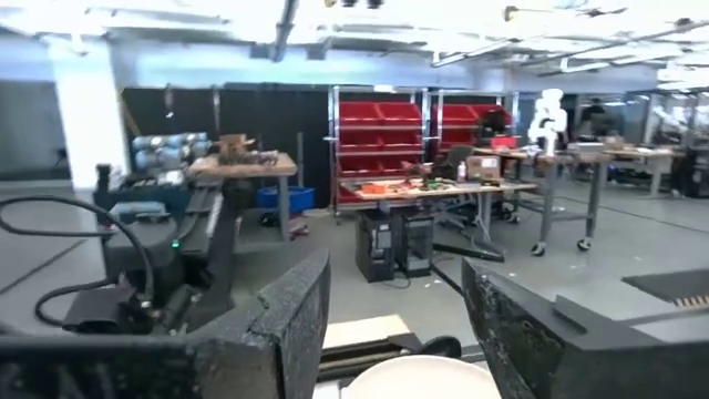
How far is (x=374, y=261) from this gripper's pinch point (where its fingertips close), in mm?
2796

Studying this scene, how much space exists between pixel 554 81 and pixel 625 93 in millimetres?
1136

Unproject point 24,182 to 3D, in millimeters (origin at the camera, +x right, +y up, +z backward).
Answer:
(-4073, 234, -4360)

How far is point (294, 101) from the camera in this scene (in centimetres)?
414.8

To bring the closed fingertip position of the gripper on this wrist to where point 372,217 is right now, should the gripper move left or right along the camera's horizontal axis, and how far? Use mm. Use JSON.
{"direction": "right", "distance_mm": 126}

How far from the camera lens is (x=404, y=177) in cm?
345.7

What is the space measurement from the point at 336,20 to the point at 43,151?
3957 mm

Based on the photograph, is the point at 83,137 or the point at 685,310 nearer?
the point at 685,310

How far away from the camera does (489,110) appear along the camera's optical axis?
4.287 metres

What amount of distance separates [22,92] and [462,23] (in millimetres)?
5393

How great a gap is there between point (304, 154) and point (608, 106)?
4.581 metres

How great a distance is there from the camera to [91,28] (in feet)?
13.703

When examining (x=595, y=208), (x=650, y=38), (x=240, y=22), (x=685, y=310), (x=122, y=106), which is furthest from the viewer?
(x=650, y=38)

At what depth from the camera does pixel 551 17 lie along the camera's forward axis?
4210 millimetres

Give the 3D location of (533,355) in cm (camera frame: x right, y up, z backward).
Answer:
(3.4, -2.9, -6.8)

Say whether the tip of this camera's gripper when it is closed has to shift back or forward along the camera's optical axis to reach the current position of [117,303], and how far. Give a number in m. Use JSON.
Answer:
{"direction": "forward", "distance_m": 0.224}

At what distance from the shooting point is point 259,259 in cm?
326.1

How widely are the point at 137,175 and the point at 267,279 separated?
1.206 metres

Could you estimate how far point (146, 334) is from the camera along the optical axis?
1.144 ft

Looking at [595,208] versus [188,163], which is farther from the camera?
[595,208]

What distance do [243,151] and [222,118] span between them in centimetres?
122.1

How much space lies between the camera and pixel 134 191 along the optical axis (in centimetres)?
227.0

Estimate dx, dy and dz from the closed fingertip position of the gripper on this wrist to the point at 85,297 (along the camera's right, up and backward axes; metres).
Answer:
(-0.262, -0.071, -0.221)

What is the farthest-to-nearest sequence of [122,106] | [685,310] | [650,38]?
[650,38] > [122,106] > [685,310]

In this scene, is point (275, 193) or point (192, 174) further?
point (275, 193)

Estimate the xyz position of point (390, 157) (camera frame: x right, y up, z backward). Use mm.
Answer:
(402, 507, -4198)

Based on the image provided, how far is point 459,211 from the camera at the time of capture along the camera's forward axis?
3.911 metres
